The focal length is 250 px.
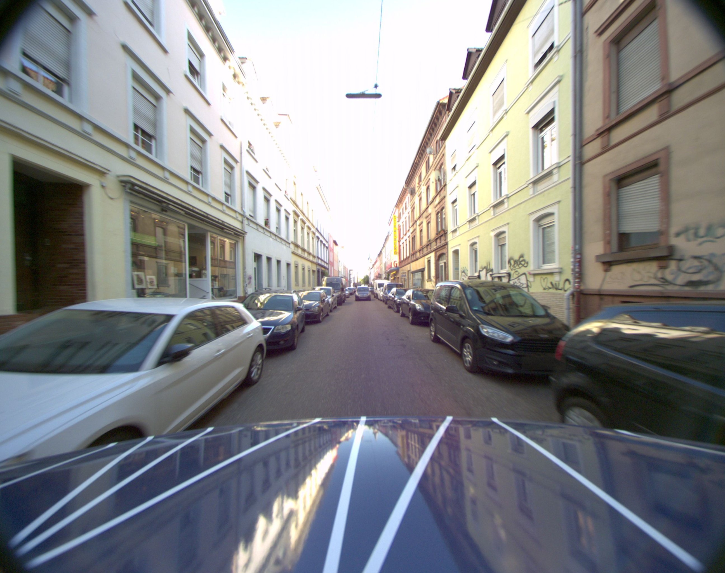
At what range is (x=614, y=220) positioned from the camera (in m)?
6.15

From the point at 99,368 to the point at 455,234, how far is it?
1727cm

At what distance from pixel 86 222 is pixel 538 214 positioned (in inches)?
485

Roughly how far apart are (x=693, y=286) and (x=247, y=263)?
14.5m

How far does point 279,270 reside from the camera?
18032 mm

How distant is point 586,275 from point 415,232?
75.3 feet

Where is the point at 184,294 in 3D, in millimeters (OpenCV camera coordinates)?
(-5936, 155, 8428)

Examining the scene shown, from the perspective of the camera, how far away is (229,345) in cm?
349

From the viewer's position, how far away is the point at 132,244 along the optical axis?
717 centimetres

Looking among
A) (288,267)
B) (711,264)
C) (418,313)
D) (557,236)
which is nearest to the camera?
(711,264)

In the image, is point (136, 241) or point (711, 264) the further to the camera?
point (136, 241)

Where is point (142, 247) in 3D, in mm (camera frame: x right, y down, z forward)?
(-6529, -1238, 7496)

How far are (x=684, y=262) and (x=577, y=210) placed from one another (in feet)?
9.44

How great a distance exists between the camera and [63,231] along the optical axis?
17.5 feet

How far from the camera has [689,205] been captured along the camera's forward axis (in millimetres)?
4731

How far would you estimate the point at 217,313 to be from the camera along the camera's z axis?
374cm

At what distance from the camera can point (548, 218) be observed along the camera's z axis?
8450 mm

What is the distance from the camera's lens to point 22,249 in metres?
5.24

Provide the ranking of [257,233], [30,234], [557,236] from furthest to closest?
[257,233]
[557,236]
[30,234]

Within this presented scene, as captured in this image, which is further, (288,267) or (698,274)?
(288,267)

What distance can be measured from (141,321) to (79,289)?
4.53 meters

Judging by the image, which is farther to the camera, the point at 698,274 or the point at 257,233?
the point at 257,233

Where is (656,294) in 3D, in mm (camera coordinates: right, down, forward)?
(6074, 106, 5296)
